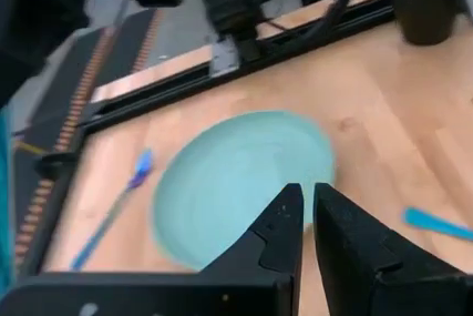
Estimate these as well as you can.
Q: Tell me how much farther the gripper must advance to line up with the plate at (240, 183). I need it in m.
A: 0.342 m or so.
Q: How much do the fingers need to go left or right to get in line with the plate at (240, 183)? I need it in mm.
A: Should be 58 mm left.
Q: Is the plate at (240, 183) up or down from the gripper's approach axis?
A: The gripper should go down.
